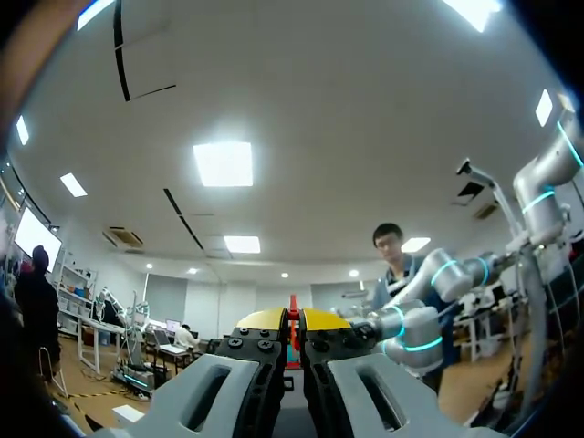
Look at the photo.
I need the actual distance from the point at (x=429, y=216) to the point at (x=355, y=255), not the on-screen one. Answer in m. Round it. 1.8
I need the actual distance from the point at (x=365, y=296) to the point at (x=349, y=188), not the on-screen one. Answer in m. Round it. 1.6
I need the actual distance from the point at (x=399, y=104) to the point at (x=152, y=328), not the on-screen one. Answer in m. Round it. 7.0
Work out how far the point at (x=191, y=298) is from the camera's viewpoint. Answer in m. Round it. 4.8
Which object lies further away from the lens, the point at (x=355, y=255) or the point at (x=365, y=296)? point at (x=355, y=255)
